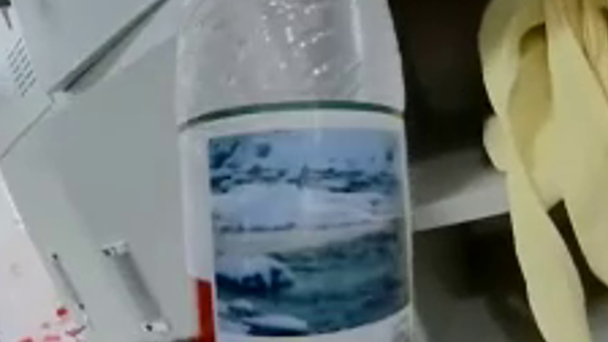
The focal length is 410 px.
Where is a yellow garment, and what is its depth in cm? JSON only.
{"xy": [595, 69], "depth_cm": 24.5}
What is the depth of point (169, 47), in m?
0.323
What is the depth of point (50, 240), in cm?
58.9
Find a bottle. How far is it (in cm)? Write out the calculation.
Location: (289, 52)
Edges: (184, 210), (407, 199)
Span in the image = √((407 − 184)² + (210 − 199)²) = 223 px
Actual span ≈ 5.2 cm
Distance from the camera = focal length × actual span ÷ span in the image = 410 × 5.2 ÷ 223 = 9.6 cm
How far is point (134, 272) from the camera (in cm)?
40.5
